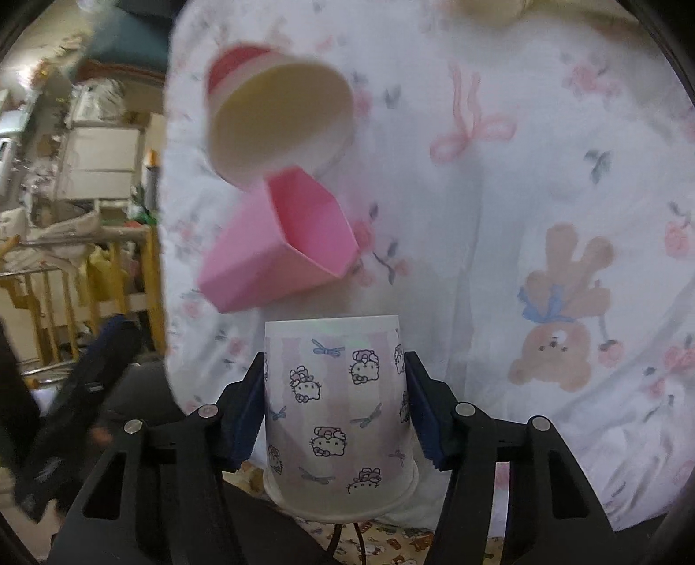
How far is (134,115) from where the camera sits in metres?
0.59

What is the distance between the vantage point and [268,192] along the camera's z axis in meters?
0.12

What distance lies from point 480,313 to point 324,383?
0.09m

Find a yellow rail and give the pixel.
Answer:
(83,260)

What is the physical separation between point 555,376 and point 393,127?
0.16 meters

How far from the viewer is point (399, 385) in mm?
87

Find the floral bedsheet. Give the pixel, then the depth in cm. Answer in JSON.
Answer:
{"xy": [523, 171], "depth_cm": 10.3}

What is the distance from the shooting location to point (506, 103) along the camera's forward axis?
3.97 inches

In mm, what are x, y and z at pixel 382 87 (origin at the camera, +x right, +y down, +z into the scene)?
(23, -122, 137)

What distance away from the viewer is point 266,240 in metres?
0.12

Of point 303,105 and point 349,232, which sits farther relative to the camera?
point 349,232

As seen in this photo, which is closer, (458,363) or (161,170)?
(458,363)

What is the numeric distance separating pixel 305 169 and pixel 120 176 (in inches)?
100.25

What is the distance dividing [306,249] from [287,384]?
0.07 m

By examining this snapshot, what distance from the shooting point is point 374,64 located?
0.14 m

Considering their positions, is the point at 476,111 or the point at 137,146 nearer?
the point at 476,111

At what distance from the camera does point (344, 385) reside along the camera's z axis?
0.08m

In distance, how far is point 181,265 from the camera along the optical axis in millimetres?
253

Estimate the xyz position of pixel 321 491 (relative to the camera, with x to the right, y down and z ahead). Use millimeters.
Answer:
(-8, 72, 73)

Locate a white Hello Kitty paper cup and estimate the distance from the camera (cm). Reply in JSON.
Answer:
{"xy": [339, 410], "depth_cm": 7.7}
